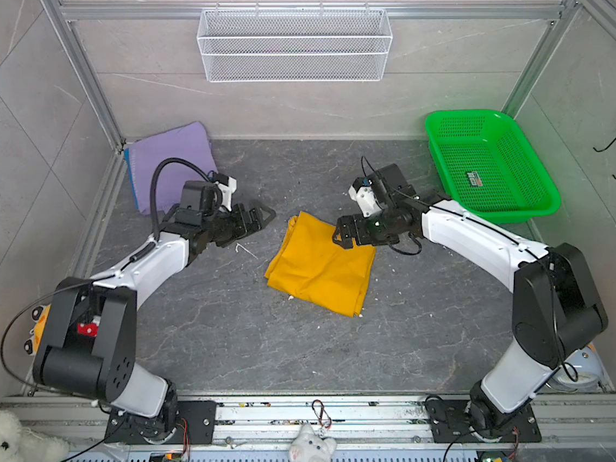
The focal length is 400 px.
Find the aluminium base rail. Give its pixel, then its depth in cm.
(241, 422), 76.6 cm
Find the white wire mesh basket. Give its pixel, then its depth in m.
(227, 53), 0.898 m
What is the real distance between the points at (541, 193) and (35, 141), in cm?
122.0
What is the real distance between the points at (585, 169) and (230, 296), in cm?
88.0
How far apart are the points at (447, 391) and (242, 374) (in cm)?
41.4
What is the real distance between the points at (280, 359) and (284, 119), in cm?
67.6
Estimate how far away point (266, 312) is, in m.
0.889
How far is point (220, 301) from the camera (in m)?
0.907
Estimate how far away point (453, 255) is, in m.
0.979
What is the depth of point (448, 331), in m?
0.863
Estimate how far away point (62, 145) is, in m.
0.983
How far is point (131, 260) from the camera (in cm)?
52.7
